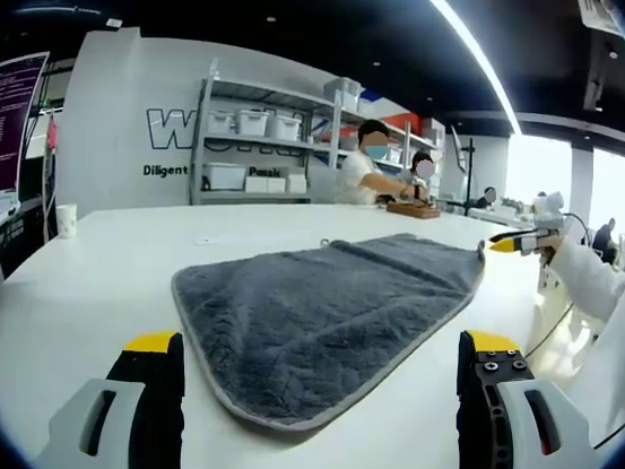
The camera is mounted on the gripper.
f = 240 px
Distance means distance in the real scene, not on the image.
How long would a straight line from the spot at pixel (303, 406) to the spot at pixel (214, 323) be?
0.130 m
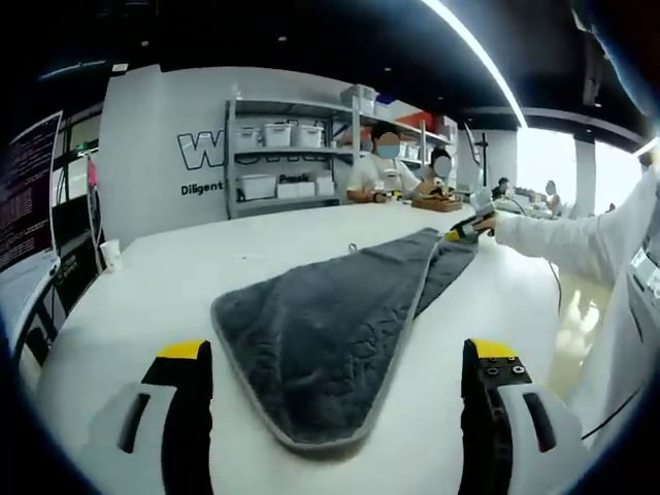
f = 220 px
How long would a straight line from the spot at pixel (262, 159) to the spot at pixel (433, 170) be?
2.090 m
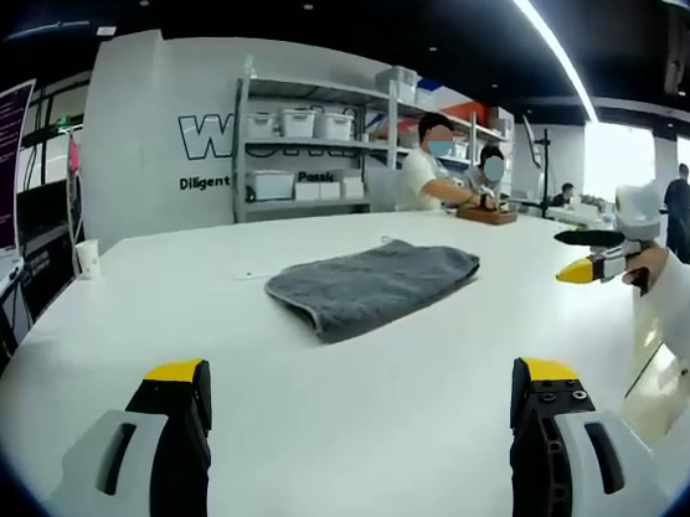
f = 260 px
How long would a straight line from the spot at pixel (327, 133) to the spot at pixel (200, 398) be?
2.401 m
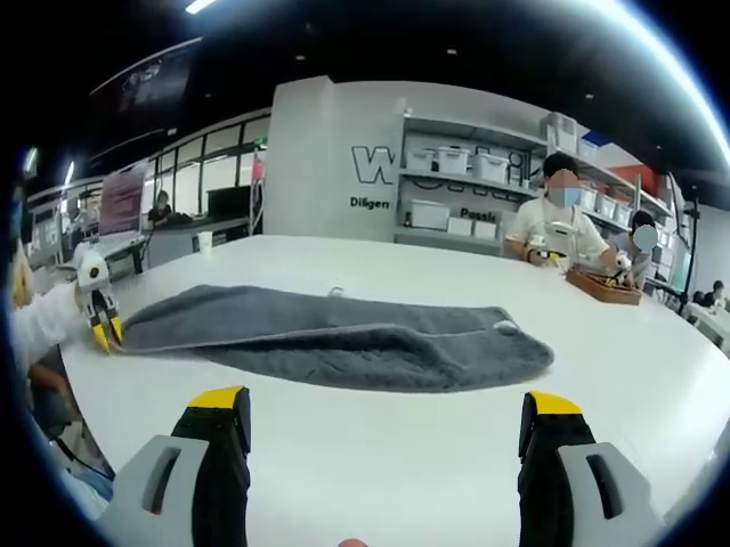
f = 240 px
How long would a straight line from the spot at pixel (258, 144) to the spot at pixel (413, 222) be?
2.934 m
